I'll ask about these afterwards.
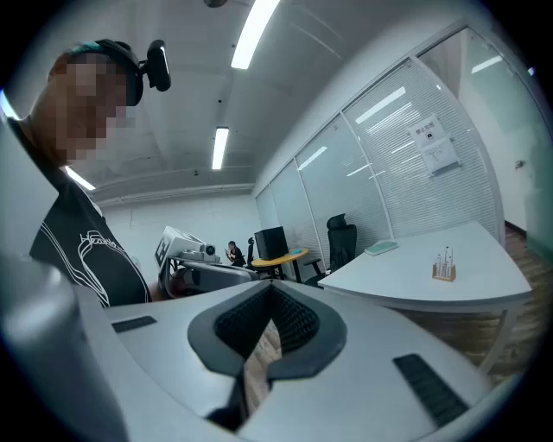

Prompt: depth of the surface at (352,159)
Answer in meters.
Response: Estimated at 1.37 m.

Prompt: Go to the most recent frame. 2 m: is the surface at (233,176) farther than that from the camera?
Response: yep

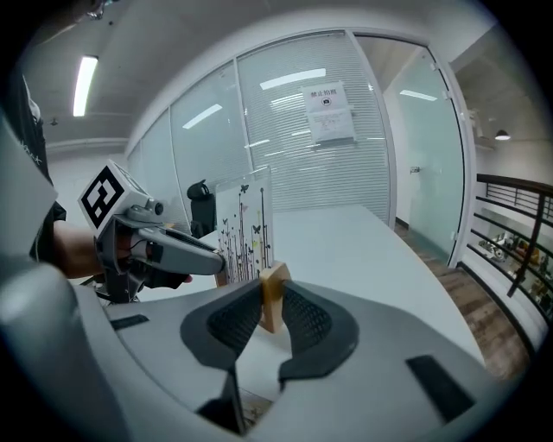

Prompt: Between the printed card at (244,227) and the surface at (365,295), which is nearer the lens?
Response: The printed card at (244,227), I think.

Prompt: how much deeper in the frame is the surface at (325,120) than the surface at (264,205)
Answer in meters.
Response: That's about 0.69 m.

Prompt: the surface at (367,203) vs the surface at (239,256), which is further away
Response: The surface at (367,203) is deeper.

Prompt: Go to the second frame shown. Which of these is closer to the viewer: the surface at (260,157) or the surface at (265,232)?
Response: Going with the surface at (265,232).

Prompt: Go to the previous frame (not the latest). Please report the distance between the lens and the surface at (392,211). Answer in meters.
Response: Roughly 1.07 m from the viewpoint.

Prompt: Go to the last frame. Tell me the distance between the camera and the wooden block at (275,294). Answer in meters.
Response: I'd estimate 0.11 m.

